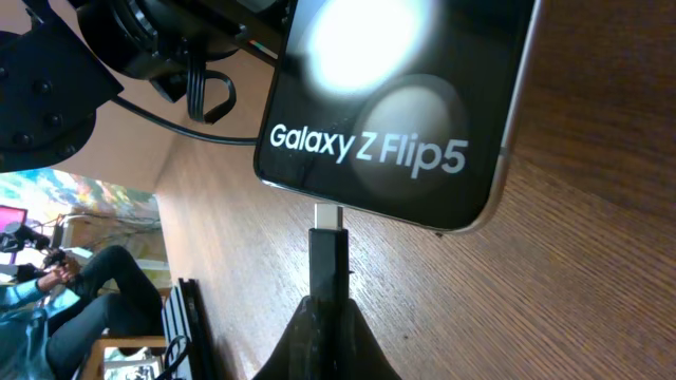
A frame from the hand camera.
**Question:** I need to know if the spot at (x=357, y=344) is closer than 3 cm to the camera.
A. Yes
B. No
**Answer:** B

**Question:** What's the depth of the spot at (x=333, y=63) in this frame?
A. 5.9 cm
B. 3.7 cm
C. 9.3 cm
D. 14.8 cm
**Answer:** C

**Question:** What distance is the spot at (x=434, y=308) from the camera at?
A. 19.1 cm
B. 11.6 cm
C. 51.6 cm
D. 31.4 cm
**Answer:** A

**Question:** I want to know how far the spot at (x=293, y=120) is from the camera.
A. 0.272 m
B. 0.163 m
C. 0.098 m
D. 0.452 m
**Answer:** C

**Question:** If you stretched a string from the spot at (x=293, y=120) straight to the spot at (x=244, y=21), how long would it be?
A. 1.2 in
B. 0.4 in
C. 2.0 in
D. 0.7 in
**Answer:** C

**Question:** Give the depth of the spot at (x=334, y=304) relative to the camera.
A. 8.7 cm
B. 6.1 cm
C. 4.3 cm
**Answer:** A

